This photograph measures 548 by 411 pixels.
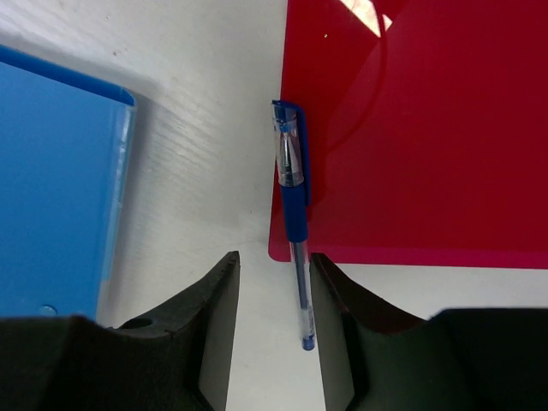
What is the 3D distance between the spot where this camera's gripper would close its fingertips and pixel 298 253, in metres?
0.021

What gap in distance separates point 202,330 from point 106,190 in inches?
3.52

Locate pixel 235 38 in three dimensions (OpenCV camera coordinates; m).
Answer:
(-0.016, -0.064, 0.125)

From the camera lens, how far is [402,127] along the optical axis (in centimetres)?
14.5

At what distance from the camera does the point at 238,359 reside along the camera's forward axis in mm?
219

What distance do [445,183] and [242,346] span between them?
0.153 metres

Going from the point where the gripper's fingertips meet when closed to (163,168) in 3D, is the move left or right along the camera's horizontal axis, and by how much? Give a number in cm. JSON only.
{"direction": "left", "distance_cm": 4.9}

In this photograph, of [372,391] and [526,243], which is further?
[526,243]

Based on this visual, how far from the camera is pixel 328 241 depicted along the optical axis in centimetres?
17.4

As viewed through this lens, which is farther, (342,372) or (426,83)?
(426,83)

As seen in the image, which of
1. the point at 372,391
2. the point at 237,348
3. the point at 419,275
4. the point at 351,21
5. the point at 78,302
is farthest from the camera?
the point at 237,348

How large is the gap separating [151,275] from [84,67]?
0.343 feet

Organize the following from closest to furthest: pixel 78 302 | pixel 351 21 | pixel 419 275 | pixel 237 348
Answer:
pixel 351 21 → pixel 78 302 → pixel 419 275 → pixel 237 348

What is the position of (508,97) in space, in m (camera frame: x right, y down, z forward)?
(0.096, -0.046, 0.140)

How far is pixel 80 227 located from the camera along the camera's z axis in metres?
0.147

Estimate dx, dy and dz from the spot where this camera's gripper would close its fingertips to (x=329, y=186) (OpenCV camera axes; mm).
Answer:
(26, -33, 10)

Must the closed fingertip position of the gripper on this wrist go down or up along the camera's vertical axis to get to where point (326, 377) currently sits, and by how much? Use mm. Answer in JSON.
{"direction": "down", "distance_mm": 28}

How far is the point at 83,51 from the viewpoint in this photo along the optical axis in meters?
0.125

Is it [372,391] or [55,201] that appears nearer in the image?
[372,391]

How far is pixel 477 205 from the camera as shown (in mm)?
167

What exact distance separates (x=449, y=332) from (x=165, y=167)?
0.137m

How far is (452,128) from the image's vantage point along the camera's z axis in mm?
146

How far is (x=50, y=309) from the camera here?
0.170 meters

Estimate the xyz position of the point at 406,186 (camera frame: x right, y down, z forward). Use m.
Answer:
(0.061, -0.010, 0.160)

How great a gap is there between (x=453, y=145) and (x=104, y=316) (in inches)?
8.11

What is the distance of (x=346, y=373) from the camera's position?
0.072 metres

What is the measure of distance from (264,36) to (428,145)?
0.277 ft
